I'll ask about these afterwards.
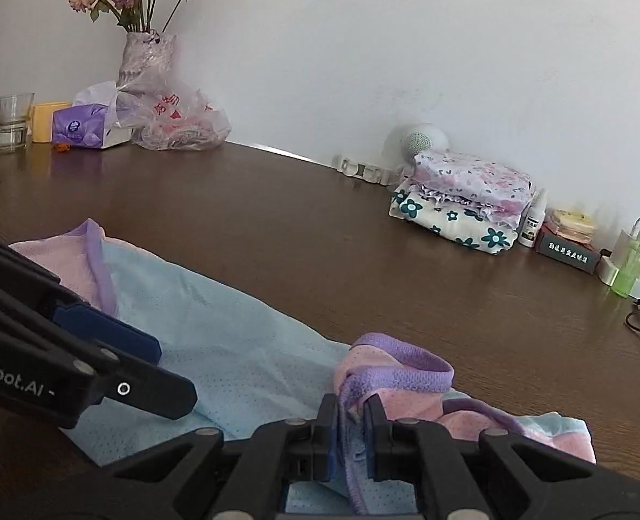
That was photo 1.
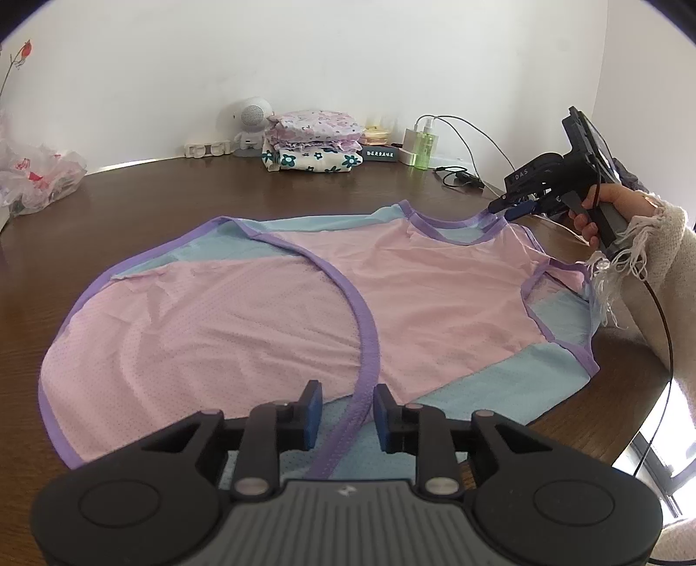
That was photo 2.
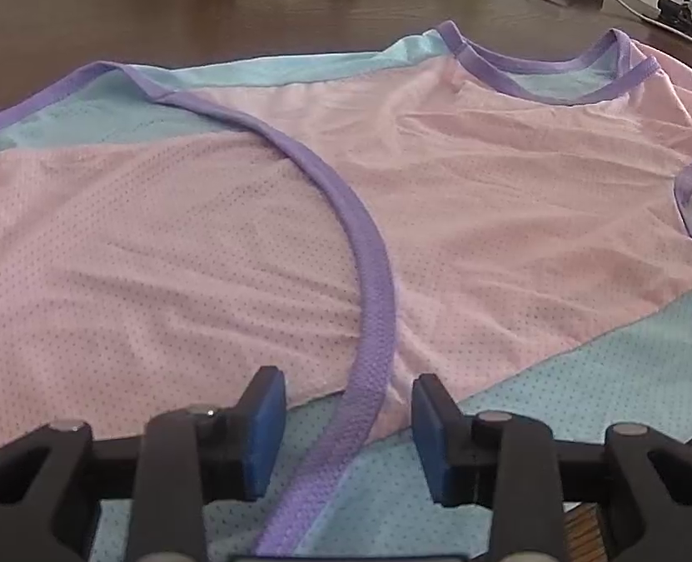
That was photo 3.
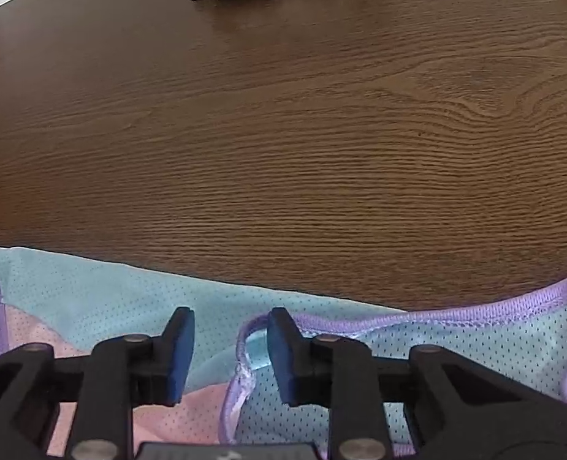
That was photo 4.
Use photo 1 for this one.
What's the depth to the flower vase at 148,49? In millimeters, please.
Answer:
773 millimetres.
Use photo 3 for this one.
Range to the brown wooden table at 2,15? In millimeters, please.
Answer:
402 millimetres.
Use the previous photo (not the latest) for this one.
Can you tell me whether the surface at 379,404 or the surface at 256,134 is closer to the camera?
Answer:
The surface at 379,404.
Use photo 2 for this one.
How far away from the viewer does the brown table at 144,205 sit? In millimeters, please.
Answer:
357 millimetres.
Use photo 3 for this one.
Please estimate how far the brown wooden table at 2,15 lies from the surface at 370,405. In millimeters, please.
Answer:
436 millimetres.
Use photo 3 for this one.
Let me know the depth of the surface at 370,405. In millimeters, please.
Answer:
172 millimetres.
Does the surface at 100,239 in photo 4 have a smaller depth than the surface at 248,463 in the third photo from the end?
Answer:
No.
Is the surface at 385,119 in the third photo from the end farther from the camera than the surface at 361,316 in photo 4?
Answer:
Yes.
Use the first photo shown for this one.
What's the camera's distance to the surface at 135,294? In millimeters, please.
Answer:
247 millimetres.
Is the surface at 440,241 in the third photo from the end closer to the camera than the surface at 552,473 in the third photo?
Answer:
No.
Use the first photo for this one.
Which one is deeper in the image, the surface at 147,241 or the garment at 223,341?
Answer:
The surface at 147,241.
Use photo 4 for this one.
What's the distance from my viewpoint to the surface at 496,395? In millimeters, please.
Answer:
74 millimetres.
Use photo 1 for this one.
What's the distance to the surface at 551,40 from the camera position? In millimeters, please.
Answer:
533 millimetres.
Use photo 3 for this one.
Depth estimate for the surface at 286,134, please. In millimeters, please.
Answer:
279 millimetres.
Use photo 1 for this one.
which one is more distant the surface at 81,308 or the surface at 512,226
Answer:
The surface at 512,226.
